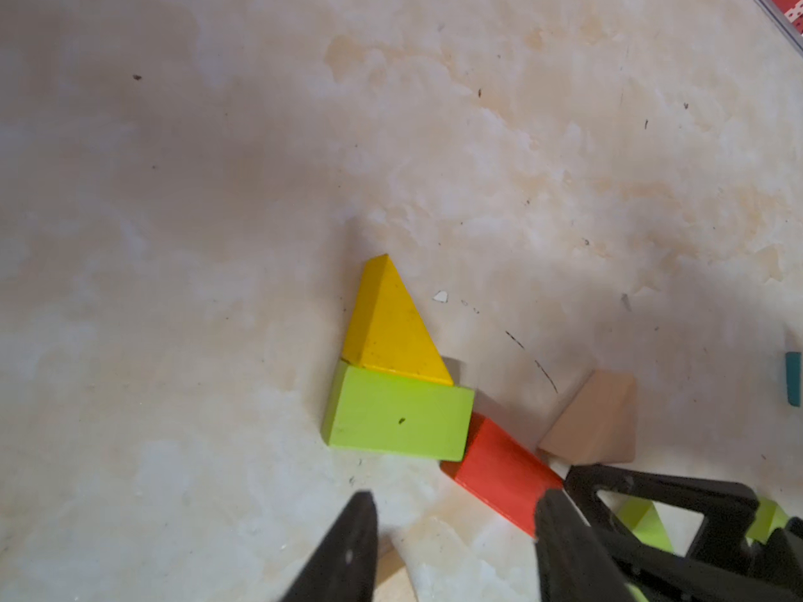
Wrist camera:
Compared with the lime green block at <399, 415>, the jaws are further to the right in the image.
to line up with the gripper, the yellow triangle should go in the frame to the right.
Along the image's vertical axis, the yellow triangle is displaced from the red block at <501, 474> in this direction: up.
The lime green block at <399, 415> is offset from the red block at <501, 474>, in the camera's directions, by 4.4cm left, 3.1cm up and 1.8cm back.
